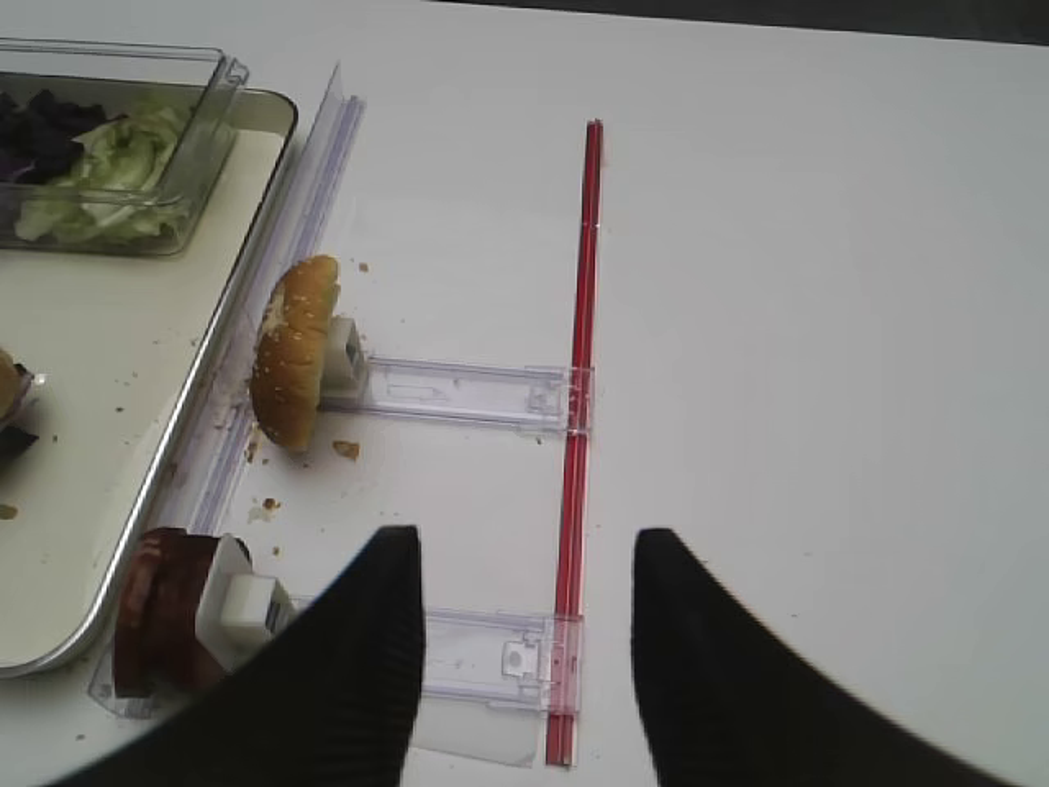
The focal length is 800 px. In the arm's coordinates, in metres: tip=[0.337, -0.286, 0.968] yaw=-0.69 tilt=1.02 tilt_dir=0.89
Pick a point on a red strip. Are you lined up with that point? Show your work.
Red strip: pixel (577, 409)
Where the gripper would land if lowered vertically: below the image
Gap right in the image ≈ 0.024 m
Gap up in the image ≈ 0.181 m
Image right, in the arm's axes = (cos(yaw), sin(yaw)) = (cos(-0.69), sin(-0.69)) = (0.771, -0.637)
Image up, in the arm's axes = (-sin(yaw), cos(yaw)) = (0.637, 0.771)
Move = gap right · image right + gap up · image up = 0.024 · (0.771, -0.637) + 0.181 · (0.637, 0.771) = (0.134, 0.124) m
Goal = tip + move = (0.337, -0.286) + (0.134, 0.124) = (0.471, -0.162) m
Distance to move = √(0.134² + 0.124²) = 0.183 m
Lined up (within 0.02 m)? 0.183 ≥ 0.02, so no
